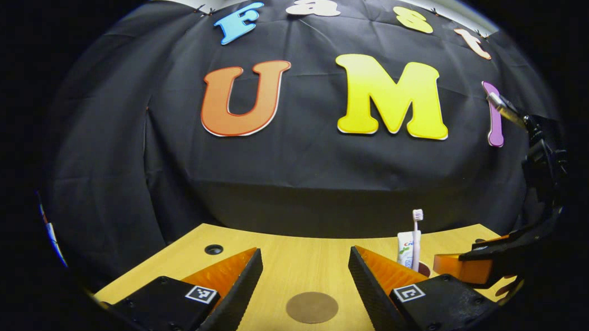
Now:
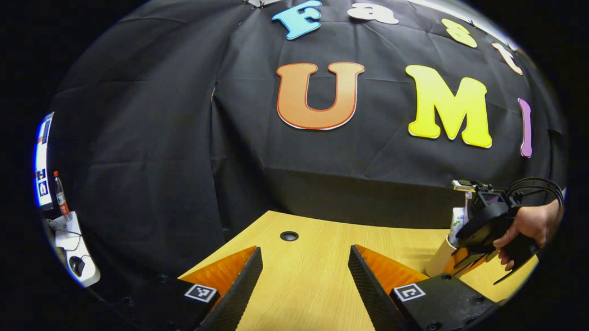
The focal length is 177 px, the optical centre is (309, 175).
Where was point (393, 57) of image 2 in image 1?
[324, 49]
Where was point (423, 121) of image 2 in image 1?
[355, 115]
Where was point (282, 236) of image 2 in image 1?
[207, 249]
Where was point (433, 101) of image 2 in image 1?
[368, 92]
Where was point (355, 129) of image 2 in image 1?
[277, 132]
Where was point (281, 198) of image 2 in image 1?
[212, 211]
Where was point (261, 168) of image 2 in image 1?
[188, 179]
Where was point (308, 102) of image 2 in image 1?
[229, 108]
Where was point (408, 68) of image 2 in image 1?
[339, 59]
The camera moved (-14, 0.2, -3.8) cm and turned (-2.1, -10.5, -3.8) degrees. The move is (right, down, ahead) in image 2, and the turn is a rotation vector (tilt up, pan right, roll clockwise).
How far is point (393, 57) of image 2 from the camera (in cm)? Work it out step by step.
In image 1: (324, 49)
Lens distortion: too large to triangulate
Depth ≈ 45.1 cm
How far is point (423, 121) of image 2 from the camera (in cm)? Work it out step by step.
In image 1: (355, 115)
Lens distortion: too large to triangulate
Depth ≈ 46.7 cm
